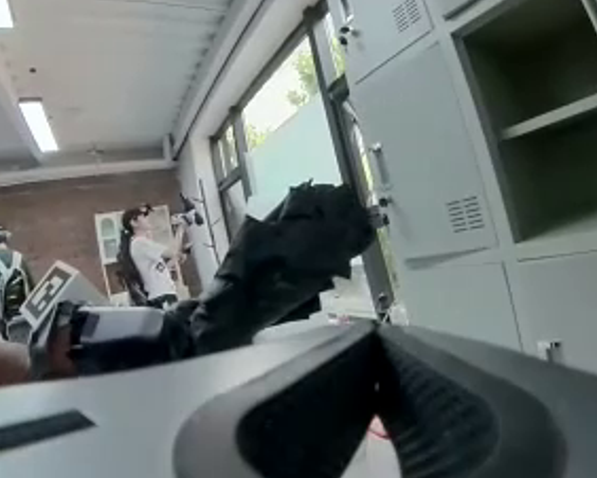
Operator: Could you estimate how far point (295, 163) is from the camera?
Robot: 2.70 m.
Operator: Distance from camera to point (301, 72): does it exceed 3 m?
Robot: No.
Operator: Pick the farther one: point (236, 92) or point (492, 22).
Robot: Point (236, 92).
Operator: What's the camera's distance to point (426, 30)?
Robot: 0.52 m.
